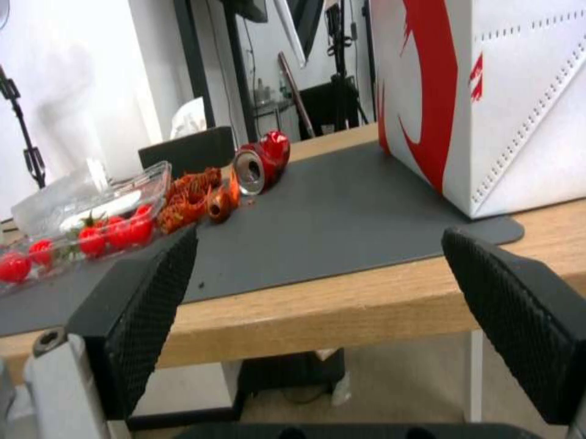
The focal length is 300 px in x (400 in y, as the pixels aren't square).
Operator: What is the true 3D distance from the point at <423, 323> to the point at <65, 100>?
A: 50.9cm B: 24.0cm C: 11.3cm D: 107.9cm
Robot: D: 107.9cm
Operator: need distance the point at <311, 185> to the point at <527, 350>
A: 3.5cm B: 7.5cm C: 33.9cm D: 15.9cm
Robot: C: 33.9cm
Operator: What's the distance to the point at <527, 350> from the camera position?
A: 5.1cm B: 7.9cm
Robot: B: 7.9cm
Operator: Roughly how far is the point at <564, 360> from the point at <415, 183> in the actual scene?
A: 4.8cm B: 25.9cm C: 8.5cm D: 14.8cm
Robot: B: 25.9cm
